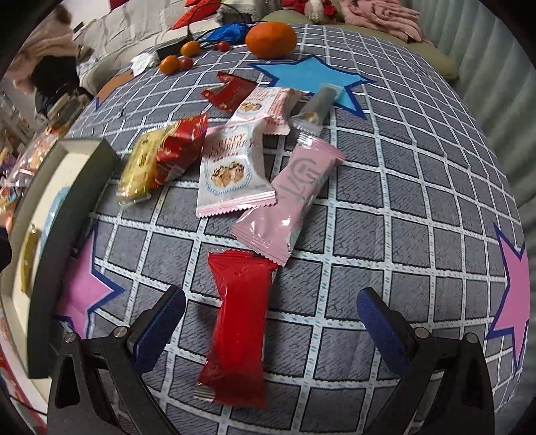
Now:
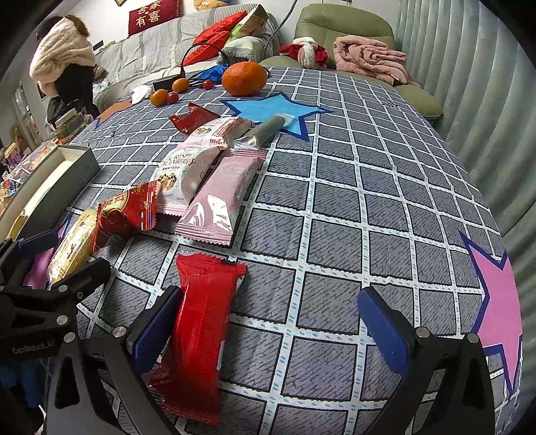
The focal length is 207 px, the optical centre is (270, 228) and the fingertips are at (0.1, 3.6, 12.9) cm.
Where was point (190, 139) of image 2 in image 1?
[238, 117]
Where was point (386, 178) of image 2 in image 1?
[439, 167]
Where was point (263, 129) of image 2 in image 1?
[320, 104]
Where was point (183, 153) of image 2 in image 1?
[234, 134]
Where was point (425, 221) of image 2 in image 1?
[470, 215]
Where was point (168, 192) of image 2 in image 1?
[239, 184]
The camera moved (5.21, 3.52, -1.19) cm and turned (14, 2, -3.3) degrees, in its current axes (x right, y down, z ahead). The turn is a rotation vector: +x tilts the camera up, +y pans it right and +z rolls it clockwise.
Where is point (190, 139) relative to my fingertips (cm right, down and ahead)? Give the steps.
In image 1: (238, 117)
Lens distortion: too large to triangulate
Estimated depth ≈ 18.6 cm
Right of the camera ≈ -8.2 cm
Down from the camera ≈ -9.1 cm
Offset = (right, down, depth) - fingertips = (-8.2, -9.1, 18.6) - (0.1, 3.6, 12.9) = (-8.3, -12.7, 5.7) cm
Is that point where the fingertips would close? no
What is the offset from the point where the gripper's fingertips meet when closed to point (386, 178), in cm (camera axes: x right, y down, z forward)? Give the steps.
In image 1: (439, 167)
Lens distortion: too large to triangulate
Estimated depth ≈ 17.3 cm
Right of the camera ≈ 11.2 cm
Down from the camera ≈ -4.8 cm
Offset = (right, down, depth) - fingertips = (11.2, -4.8, 17.3) - (0.1, 3.6, 12.9) = (11.1, -8.4, 4.4) cm
Is that point where the fingertips would close? no
